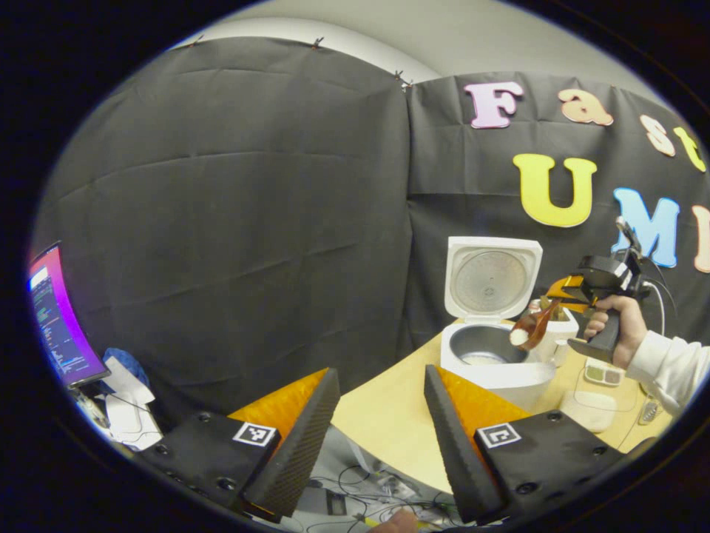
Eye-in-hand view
Next, the distance between the table at column 390, row 426 and the toaster at column 563, row 326. Answer: 604mm or so.
What's the camera depth reading for the open rice cooker at column 493, row 348? Answer: Its depth is about 572mm.
How far is the toaster at column 563, row 326 from me, looking through this camera? Answer: 482mm or so.
Depth of the table at column 390, row 426 from the viewer? Answer: Depth: 446mm.
i need the depth for pixel column 195, row 215 Answer: Close to 564mm.
Tell me the distance between the camera and pixel column 515, row 276. Answer: Maybe 538mm.
Quick one: depth of pixel column 489, row 289? Answer: Approximately 586mm.
